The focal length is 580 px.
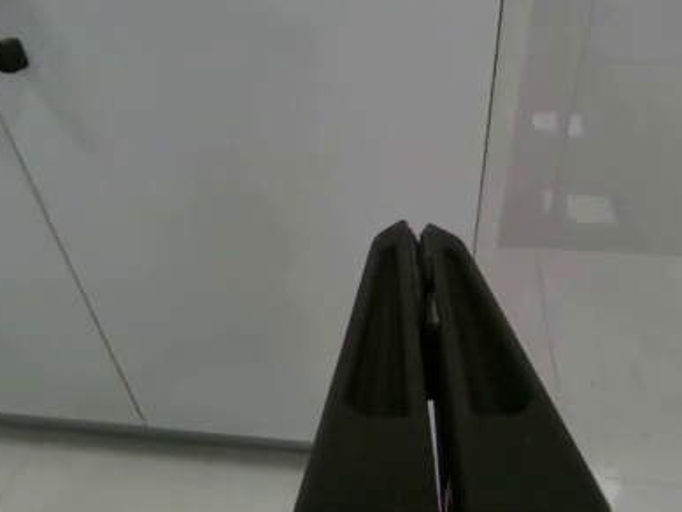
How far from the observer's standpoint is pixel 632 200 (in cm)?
104.2

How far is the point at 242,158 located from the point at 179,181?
2.37 inches

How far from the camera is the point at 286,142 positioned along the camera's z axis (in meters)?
0.419

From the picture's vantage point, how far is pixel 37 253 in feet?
1.821

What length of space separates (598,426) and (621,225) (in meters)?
0.458

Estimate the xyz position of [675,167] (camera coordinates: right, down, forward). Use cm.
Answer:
(59.6, -15.7, 98.1)

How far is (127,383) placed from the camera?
67.9 cm

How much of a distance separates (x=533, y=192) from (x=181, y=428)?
29.00 inches

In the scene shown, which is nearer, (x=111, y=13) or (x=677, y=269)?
(x=111, y=13)

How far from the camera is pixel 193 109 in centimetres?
41.5

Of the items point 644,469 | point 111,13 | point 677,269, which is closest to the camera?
point 111,13

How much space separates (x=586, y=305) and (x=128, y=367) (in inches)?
27.82

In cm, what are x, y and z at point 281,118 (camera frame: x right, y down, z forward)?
(-4.1, -9.6, 40.7)

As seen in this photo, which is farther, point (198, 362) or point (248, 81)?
point (198, 362)

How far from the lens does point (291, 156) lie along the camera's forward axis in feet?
1.397

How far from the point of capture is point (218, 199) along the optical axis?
18.29 inches

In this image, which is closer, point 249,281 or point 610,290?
point 249,281

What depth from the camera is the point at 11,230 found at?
0.539m

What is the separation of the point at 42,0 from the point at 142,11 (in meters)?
0.067

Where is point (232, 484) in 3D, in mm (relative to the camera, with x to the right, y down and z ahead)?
(-142, 304, 769)

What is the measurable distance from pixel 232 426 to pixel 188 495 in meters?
0.144

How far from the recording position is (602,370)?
850 mm

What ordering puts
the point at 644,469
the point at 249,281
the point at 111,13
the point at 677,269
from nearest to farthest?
the point at 111,13 < the point at 249,281 < the point at 644,469 < the point at 677,269
